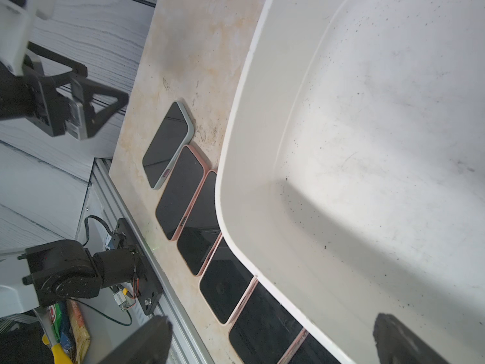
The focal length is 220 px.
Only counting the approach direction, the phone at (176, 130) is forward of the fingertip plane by 31.7 cm.
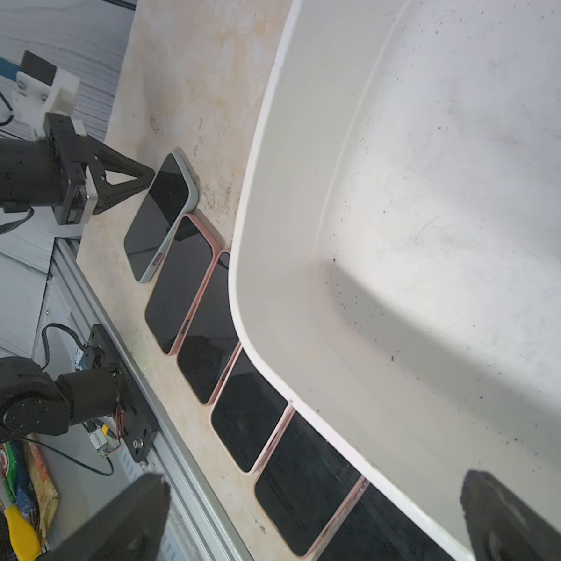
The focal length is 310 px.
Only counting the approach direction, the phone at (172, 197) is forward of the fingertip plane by 31.1 cm.
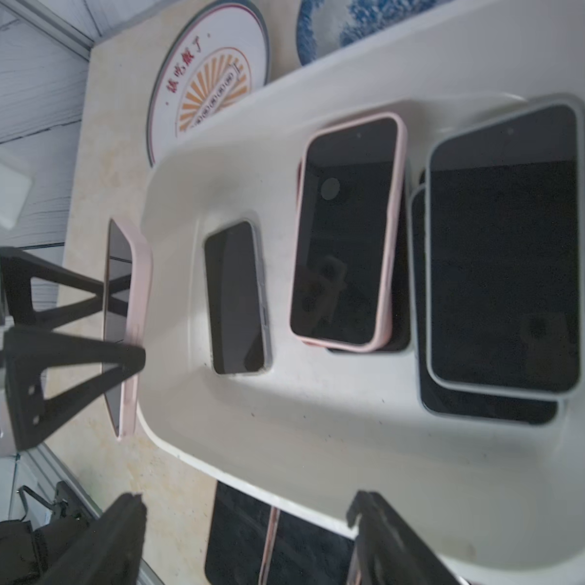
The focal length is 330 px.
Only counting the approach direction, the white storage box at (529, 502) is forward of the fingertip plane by 5.2 cm.
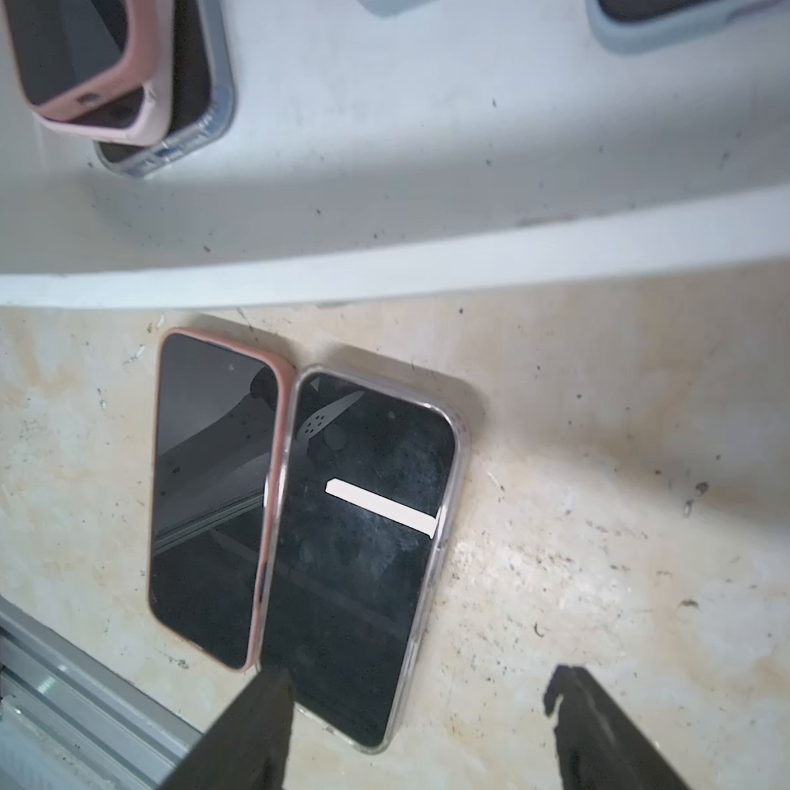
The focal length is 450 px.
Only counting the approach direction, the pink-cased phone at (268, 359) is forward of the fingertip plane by 10.6 cm.
